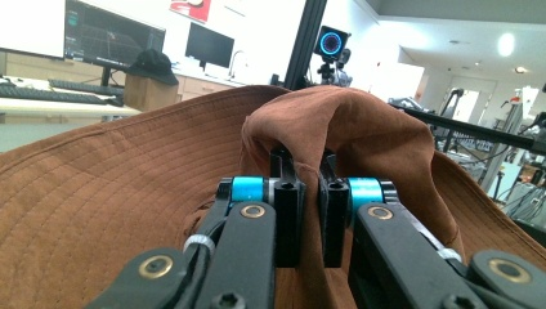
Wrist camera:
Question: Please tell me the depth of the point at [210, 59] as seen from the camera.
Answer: 132.0 inches

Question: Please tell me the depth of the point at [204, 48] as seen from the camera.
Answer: 128.3 inches

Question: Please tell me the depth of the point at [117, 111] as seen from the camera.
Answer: 54.6 inches

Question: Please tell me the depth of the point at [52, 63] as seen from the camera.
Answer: 80.0 inches

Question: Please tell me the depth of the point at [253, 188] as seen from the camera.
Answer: 3.4 inches

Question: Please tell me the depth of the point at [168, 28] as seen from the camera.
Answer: 117.3 inches

